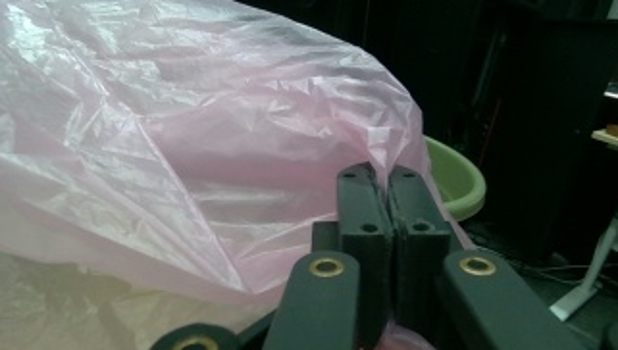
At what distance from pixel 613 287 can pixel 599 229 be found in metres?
0.298

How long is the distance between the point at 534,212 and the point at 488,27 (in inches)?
35.42

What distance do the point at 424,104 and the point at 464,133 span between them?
1.627ft

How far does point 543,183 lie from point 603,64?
0.502 meters

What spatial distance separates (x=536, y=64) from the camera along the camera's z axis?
5.794 feet

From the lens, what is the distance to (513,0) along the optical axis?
161.2 centimetres

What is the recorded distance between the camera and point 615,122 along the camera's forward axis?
153.2cm

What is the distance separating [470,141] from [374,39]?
79.2 cm

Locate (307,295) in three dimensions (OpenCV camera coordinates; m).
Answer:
(0.000, 0.018, 0.064)

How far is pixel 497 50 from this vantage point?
197.3cm

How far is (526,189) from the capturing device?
174.9 centimetres

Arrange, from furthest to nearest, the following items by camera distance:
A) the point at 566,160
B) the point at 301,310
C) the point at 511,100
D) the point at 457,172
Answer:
the point at 511,100, the point at 566,160, the point at 457,172, the point at 301,310

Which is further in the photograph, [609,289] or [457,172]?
[609,289]

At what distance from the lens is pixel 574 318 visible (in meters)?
1.577

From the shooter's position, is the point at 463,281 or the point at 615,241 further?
the point at 615,241

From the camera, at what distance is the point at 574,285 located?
5.843 ft

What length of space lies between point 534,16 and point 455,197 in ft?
6.189

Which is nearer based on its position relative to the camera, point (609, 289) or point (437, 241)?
point (437, 241)

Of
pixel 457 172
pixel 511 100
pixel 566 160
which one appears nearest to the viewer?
pixel 457 172

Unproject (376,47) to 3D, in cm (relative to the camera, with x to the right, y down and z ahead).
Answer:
(27.4, -51.8, 166.5)

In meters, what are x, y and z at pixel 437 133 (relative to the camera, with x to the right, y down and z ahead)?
(0.528, -0.169, 1.672)

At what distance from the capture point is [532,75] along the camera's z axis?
5.829 feet

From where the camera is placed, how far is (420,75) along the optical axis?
65.53 inches
